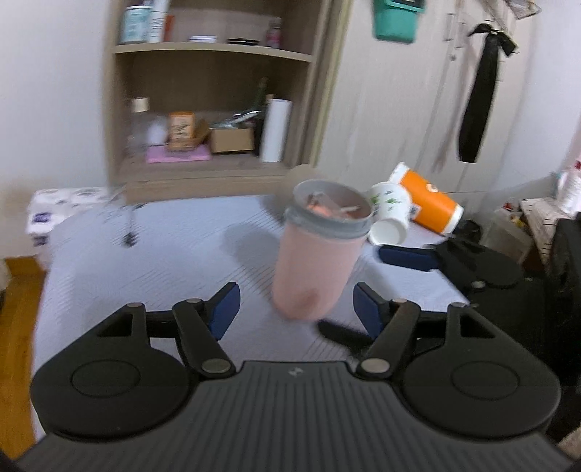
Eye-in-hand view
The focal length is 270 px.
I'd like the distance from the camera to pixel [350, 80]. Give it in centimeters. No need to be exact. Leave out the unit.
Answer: 57
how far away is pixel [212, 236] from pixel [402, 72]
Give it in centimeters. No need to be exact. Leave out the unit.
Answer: 64
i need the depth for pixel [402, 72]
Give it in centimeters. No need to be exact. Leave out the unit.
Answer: 60
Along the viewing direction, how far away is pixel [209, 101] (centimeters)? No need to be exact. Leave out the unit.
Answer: 77
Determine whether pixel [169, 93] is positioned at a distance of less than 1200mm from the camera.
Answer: Yes.
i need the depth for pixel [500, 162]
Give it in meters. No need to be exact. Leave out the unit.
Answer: 1.13
